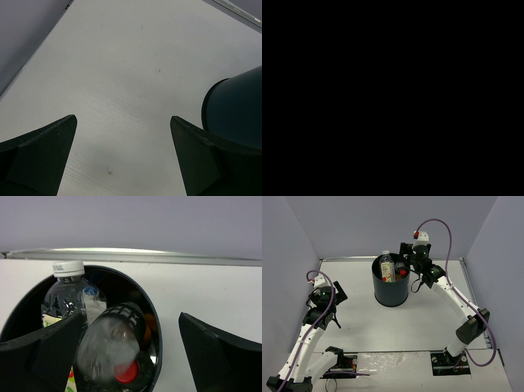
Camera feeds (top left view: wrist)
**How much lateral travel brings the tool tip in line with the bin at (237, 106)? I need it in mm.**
215 mm to the right

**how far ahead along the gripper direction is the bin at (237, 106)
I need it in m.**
0.106 m

